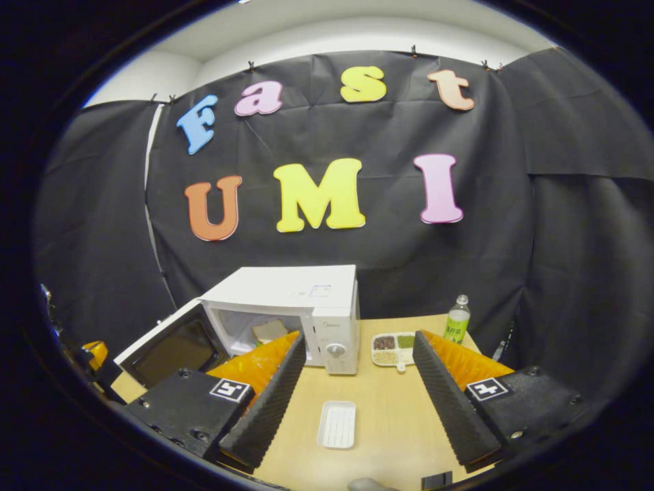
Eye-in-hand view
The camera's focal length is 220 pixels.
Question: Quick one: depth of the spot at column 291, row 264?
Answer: 91.1 centimeters

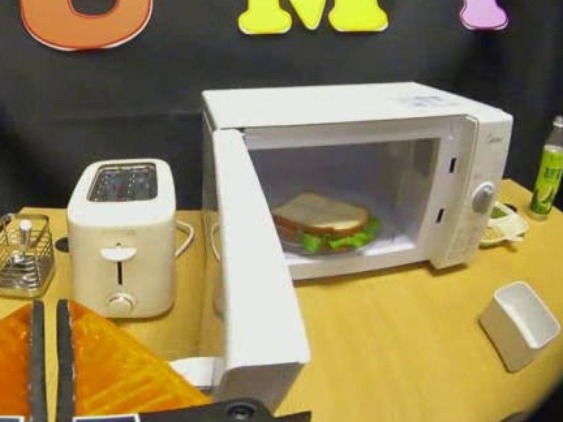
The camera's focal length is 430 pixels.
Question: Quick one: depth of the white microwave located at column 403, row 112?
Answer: 48.3 centimeters

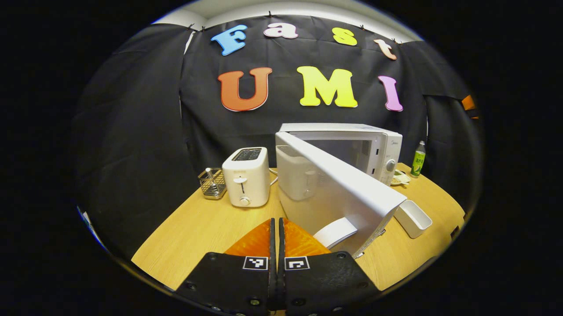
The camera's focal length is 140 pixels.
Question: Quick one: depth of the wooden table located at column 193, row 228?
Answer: 28.9 centimeters

